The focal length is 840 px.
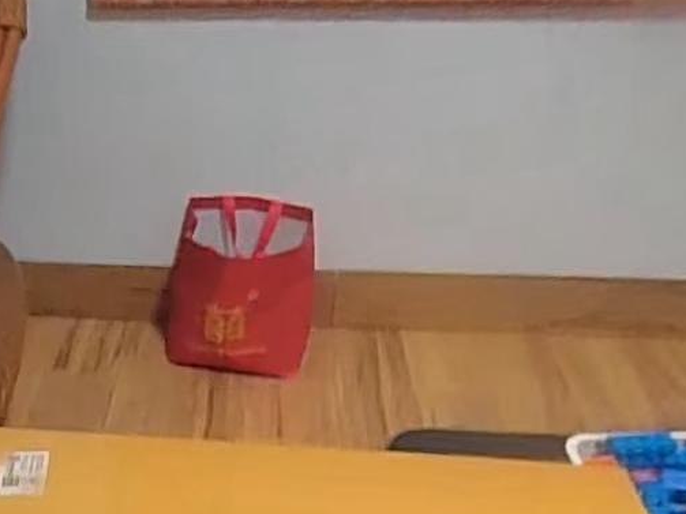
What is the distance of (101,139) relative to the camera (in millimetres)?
1703

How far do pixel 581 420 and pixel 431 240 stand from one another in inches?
18.69

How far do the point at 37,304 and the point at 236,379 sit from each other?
45.0 cm

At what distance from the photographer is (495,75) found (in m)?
1.844

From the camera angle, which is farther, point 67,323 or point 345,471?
point 67,323

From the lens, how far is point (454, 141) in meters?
1.891

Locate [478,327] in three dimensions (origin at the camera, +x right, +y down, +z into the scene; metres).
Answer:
(0.276, 0.165, 2.025)

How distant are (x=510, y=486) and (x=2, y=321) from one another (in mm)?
905

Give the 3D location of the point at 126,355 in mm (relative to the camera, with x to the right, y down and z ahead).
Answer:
(-473, 213, 1790)

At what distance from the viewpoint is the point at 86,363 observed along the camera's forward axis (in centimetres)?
173.7

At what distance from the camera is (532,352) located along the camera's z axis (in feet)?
6.545

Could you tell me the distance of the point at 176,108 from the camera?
1.716m

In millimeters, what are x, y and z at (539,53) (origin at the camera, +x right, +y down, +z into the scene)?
(344, -381, 1839)

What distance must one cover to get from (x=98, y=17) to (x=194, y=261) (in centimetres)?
50.9

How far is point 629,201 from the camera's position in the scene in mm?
1976

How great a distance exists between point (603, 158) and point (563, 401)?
49.8cm

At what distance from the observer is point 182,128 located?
5.722ft

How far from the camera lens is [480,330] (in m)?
2.024

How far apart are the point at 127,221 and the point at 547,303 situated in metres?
0.940

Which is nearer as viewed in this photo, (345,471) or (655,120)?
(345,471)
